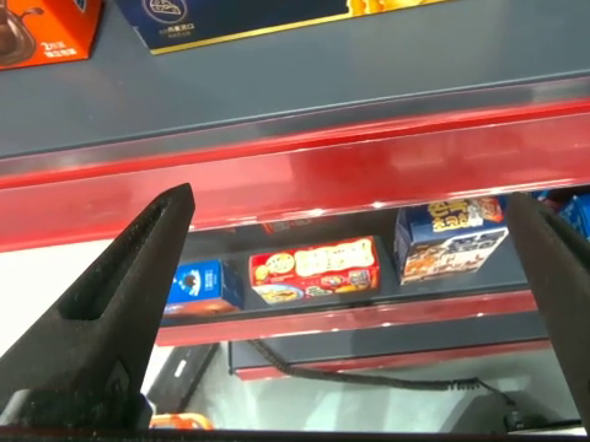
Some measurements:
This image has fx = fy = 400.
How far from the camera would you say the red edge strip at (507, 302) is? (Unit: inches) 20.2 inches
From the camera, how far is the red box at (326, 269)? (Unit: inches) 17.6 inches
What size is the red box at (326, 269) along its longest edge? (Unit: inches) 5.6 inches
